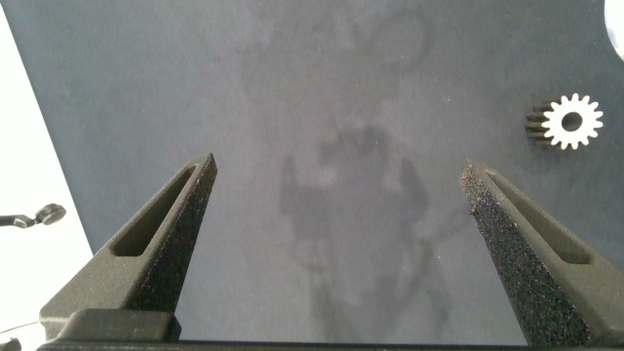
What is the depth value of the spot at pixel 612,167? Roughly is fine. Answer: Estimated at 26 centimetres.
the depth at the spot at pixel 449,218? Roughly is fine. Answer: 29 centimetres or so.
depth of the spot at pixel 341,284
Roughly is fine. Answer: 31 centimetres from the camera.
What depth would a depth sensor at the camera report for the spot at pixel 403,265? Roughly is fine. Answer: I'd say 30 centimetres.
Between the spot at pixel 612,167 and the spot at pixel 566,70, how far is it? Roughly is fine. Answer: I'd say 9 centimetres.
